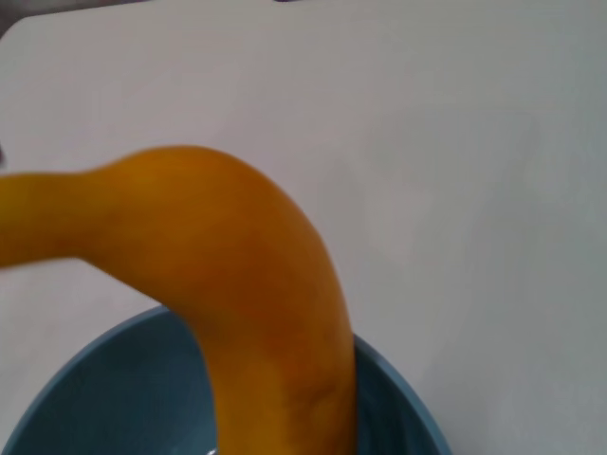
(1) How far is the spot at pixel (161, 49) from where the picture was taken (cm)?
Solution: 46.4
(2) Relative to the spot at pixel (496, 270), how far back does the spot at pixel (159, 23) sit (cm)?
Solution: 21.5
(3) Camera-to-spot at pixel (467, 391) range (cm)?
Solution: 24.6
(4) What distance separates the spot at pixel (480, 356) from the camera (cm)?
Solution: 25.0
